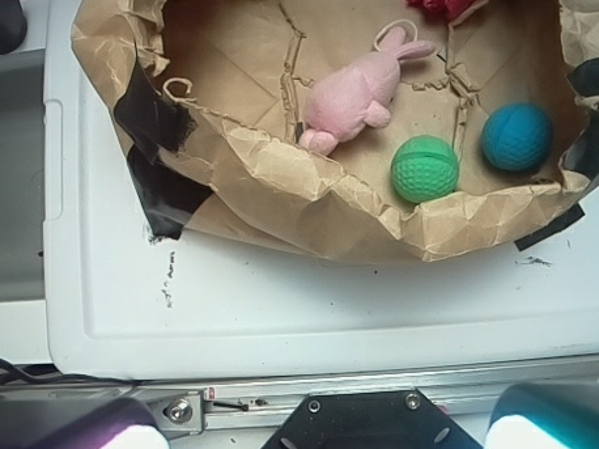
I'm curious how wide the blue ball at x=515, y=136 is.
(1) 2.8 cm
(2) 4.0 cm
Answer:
2
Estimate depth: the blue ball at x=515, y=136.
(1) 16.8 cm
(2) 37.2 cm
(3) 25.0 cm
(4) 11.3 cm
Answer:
3
